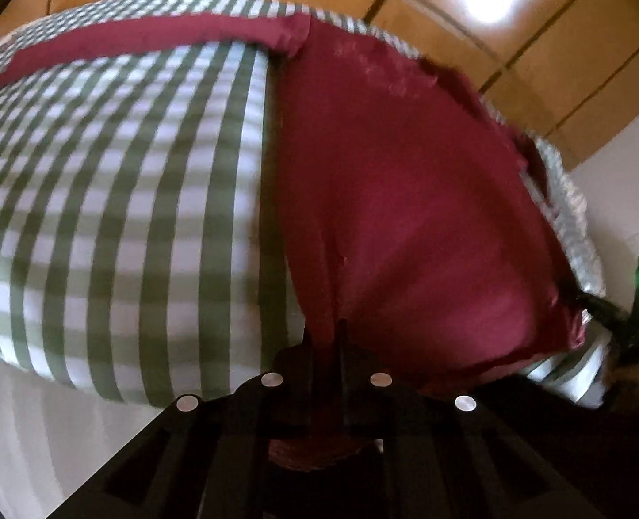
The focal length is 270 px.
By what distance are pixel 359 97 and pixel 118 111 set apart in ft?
0.716

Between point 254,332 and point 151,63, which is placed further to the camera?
point 151,63

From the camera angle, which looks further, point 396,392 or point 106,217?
point 106,217

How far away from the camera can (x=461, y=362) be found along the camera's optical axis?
0.159 m

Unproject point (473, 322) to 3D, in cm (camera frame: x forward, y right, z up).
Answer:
(16.9, 11.0, -4.5)

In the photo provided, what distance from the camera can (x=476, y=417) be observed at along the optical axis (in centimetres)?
5.5

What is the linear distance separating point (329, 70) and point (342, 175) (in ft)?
0.530

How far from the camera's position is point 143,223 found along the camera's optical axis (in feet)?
0.376

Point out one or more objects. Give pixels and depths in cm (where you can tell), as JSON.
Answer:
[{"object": "green-and-white checked cloth", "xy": [118, 212]}, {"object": "dark red garment", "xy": [406, 212], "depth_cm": 18.2}, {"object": "long red sleeve", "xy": [148, 45]}]

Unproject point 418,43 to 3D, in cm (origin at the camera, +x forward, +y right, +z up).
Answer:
(46.1, 22.7, 51.0)

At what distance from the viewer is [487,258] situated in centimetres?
20.0

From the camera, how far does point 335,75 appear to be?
9.52 inches

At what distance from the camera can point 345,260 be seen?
14.7cm

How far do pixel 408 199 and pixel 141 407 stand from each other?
205 mm

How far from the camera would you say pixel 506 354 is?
179 mm

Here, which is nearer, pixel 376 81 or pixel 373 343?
pixel 373 343

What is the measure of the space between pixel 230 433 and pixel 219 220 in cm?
10.3

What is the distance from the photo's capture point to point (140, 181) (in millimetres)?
123
